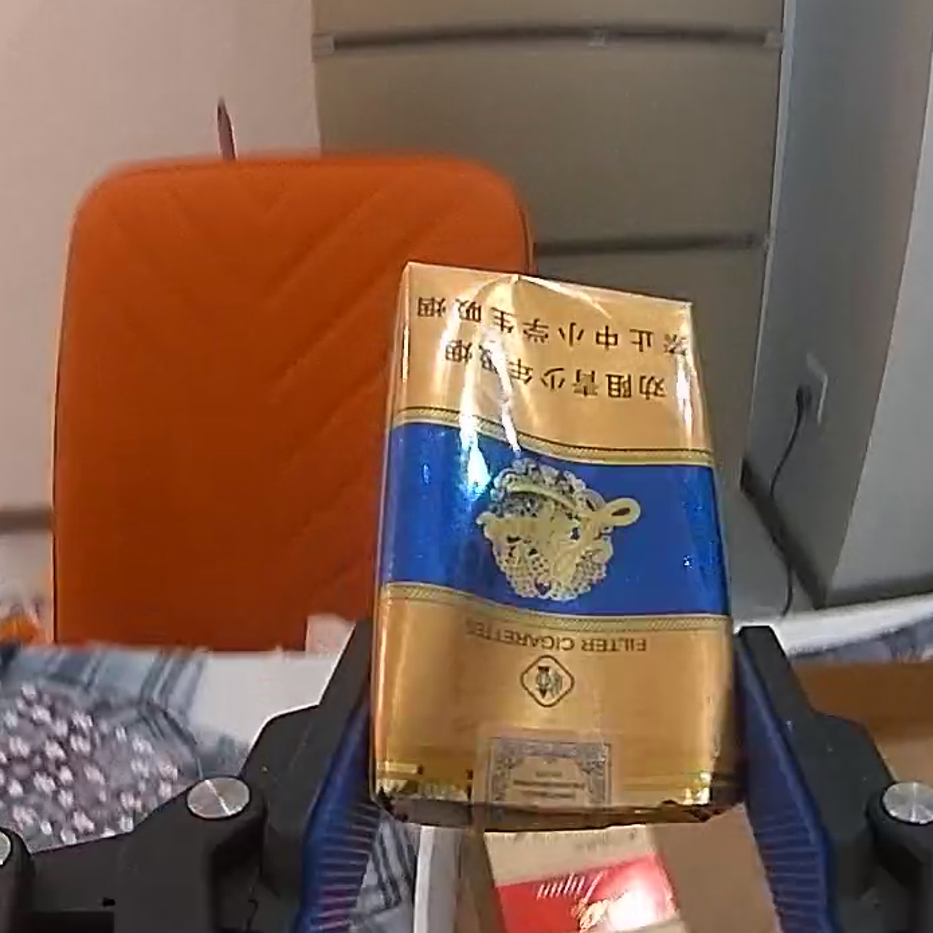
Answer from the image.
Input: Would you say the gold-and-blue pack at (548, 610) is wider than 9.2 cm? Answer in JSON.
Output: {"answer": false}
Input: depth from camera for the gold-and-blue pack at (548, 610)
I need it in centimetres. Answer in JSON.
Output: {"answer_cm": 10.5}
